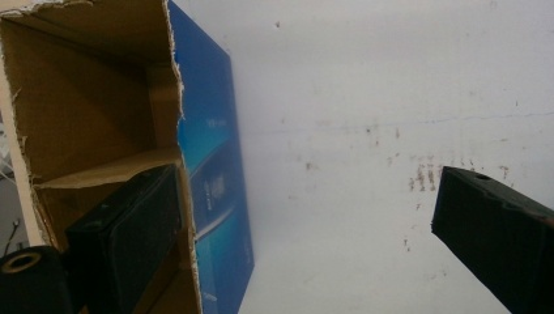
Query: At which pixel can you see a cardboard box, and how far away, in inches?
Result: <92, 118>, 9 in
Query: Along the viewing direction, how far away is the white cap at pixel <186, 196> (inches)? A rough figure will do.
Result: not in this picture
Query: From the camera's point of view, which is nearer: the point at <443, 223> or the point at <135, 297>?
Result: the point at <135, 297>
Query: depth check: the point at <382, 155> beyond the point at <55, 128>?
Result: yep
